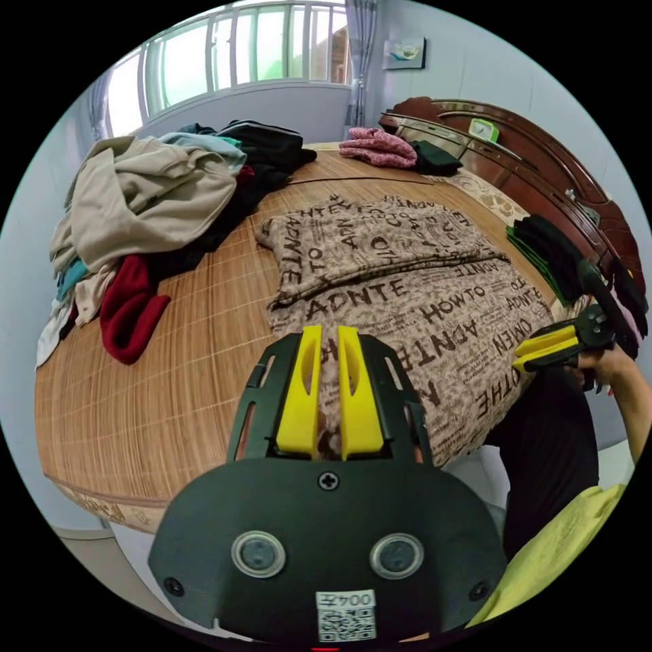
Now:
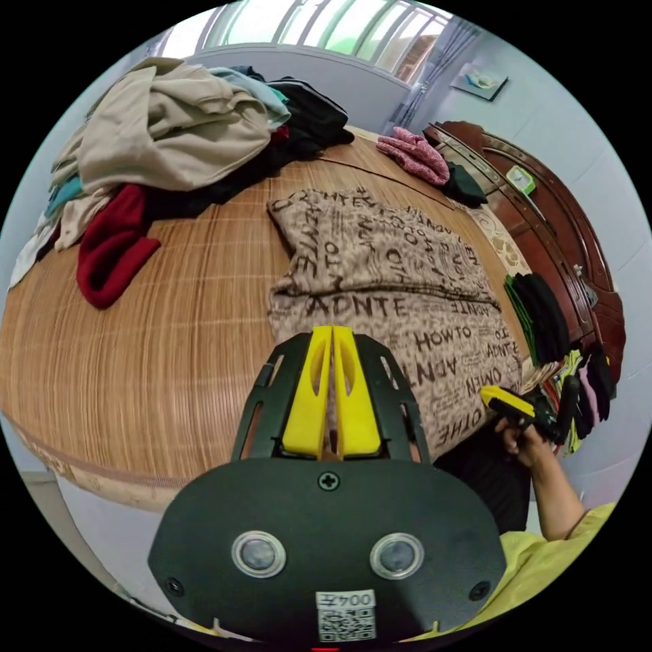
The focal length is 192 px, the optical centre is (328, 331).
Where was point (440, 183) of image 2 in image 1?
[410, 164]
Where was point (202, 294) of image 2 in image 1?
[213, 328]
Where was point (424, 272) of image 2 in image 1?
[415, 248]
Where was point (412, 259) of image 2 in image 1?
[399, 241]
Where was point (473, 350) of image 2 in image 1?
[492, 306]
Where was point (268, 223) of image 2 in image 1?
[257, 254]
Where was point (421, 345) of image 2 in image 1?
[431, 317]
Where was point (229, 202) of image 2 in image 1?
[220, 247]
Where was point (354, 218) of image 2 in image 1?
[332, 222]
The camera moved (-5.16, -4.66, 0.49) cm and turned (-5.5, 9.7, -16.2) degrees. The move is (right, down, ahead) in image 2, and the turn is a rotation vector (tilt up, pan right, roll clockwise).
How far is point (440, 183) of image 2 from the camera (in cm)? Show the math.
Same point in image 1: (410, 164)
Lens distortion: too large to triangulate
Estimated depth ≈ 97.7 cm
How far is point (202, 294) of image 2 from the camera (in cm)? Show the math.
Same point in image 1: (213, 328)
Lens distortion: too large to triangulate
Estimated depth ≈ 31.8 cm
